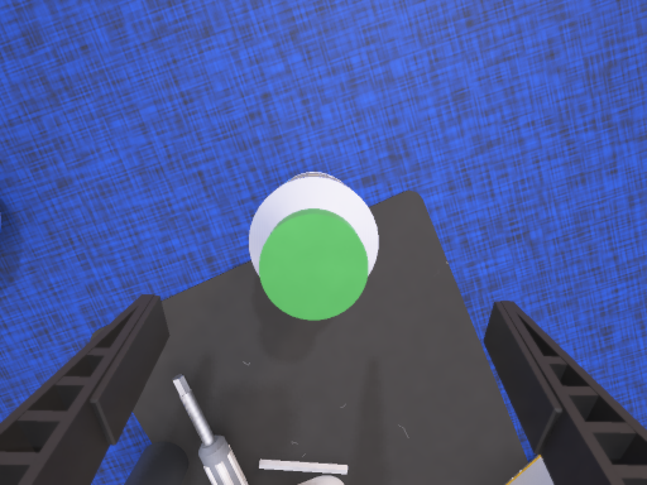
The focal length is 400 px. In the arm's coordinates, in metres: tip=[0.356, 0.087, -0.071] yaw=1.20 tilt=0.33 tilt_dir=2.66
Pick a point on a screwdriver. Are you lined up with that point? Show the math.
Screwdriver: at (214, 445)
Going straight down, the gripper lands at: (325, 309)
Offset right in the image ~ -0.059 m
Offset up in the image ~ -0.118 m
Image right, in the arm's axes = (cos(yaw), sin(yaw)) = (cos(1.20), sin(1.20)) = (0.362, 0.932)
Image up, in the arm's axes = (-sin(yaw), cos(yaw)) = (-0.932, 0.362)
Move = offset right * image right + offset up * image up = -0.059 * (0.362, 0.932) + (-0.118) * (-0.932, 0.362) = (0.089, -0.098) m
Goal = tip + move = (0.356, 0.087) + (0.089, -0.098) = (0.445, -0.011) m
Distance to move = sqrt(0.089**2 + (-0.098)**2) = 0.132 m
Lined up (within 0.02 m)? 0.132 >= 0.02, so no
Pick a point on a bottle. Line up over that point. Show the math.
Bottle: at (314, 245)
Going straight down, the gripper lands at: (325, 309)
Offset right in the image ~ -0.004 m
Offset up in the image ~ 0.018 m
Image right, in the arm's axes = (cos(yaw), sin(yaw)) = (cos(1.20), sin(1.20)) = (0.362, 0.932)
Image up, in the arm's axes = (-sin(yaw), cos(yaw)) = (-0.932, 0.362)
Move = offset right * image right + offset up * image up = -0.004 * (0.362, 0.932) + 0.018 * (-0.932, 0.362) = (-0.018, 0.003) m
Goal = tip + move = (0.356, 0.087) + (-0.018, 0.003) = (0.338, 0.090) m
Distance to move = sqrt((-0.018)**2 + 0.003**2) = 0.018 m
Already lined up (within 0.02 m)? 0.018 < 0.02, so yes
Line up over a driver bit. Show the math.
Driver bit: at (302, 466)
Going straight down, the gripper lands at: (325, 309)
Offset right in the image ~ -0.009 m
Offset up in the image ~ -0.140 m
Image right, in the arm's axes = (cos(yaw), sin(yaw)) = (cos(1.20), sin(1.20)) = (0.362, 0.932)
Image up, in the arm's axes = (-sin(yaw), cos(yaw)) = (-0.932, 0.362)
Move = offset right * image right + offset up * image up = -0.009 * (0.362, 0.932) + (-0.140) * (-0.932, 0.362) = (0.127, -0.059) m
Goal = tip + move = (0.356, 0.087) + (0.127, -0.059) = (0.483, 0.028) m
Distance to move = sqrt(0.127**2 + (-0.059)**2) = 0.140 m
Already lined up (within 0.02 m)? 0.140 >= 0.02, so no
